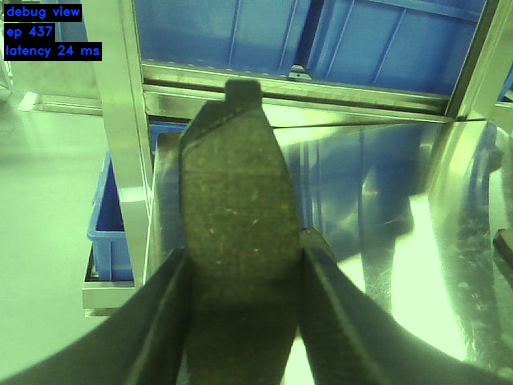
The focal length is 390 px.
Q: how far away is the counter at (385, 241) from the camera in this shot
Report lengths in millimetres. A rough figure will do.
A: Approximately 462 millimetres.
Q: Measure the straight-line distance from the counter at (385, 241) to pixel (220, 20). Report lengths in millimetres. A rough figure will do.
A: Approximately 470 millimetres.
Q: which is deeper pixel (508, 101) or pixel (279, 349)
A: Pixel (508, 101).
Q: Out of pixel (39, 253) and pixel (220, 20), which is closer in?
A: Pixel (220, 20).
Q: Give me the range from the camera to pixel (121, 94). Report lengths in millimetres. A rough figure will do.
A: Approximately 597 millimetres.
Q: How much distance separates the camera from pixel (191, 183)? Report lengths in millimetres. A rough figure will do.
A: Approximately 105 millimetres.
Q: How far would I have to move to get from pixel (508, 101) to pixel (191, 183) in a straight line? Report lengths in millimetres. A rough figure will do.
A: Approximately 988 millimetres.
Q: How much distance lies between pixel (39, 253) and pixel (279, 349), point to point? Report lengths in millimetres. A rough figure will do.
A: Approximately 1594 millimetres.
